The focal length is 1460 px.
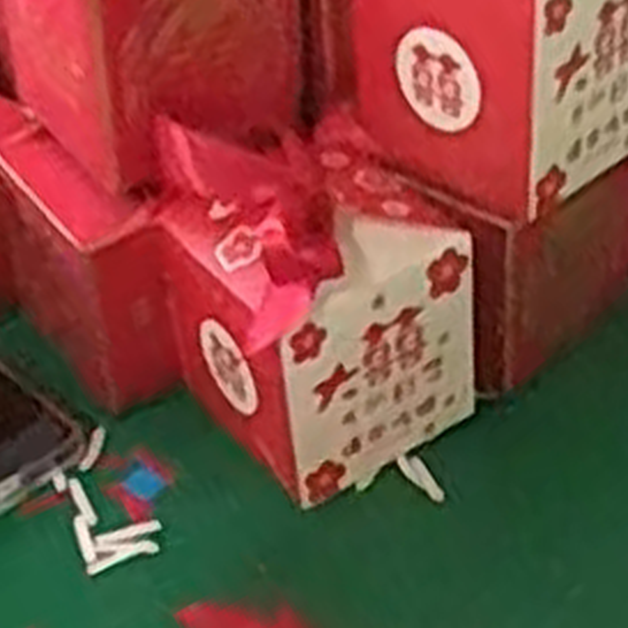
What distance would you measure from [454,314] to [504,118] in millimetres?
71

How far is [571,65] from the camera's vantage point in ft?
1.636

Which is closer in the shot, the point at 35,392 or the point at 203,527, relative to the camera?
the point at 203,527

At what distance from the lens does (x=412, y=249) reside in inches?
19.79

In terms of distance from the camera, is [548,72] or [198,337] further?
[198,337]

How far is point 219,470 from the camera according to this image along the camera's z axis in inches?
21.29

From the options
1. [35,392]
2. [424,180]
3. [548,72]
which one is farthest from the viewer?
[35,392]

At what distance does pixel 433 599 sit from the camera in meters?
0.571

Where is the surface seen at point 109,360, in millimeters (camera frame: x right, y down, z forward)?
(-82, 19, 595)

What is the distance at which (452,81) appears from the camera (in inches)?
20.42

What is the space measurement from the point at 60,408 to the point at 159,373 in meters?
0.062

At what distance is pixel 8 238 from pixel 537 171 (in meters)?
0.207

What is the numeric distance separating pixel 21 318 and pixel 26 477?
0.077m

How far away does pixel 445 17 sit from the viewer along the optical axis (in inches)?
20.38

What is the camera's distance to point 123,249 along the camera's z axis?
55.4 centimetres

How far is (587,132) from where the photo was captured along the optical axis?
20.58 inches

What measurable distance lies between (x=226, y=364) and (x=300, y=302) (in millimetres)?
71

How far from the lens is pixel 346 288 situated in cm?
49.0

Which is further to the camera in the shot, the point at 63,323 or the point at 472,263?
the point at 63,323

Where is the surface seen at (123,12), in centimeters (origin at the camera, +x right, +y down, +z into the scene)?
(-6.3, -10.0, 50.5)

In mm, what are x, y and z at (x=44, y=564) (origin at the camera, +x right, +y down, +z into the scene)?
(-97, 90, 524)

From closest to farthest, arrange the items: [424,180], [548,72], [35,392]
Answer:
1. [548,72]
2. [424,180]
3. [35,392]

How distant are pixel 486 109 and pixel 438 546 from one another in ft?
0.553
